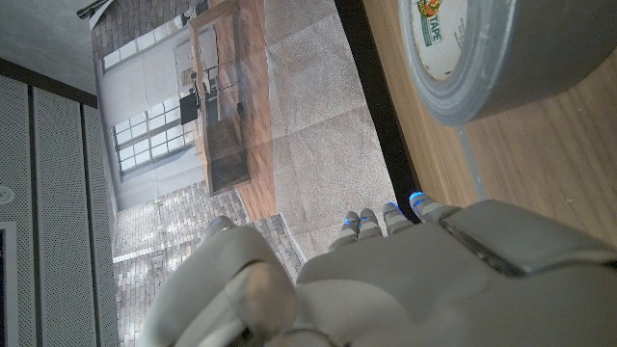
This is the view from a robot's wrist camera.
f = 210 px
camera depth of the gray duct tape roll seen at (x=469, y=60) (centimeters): 11
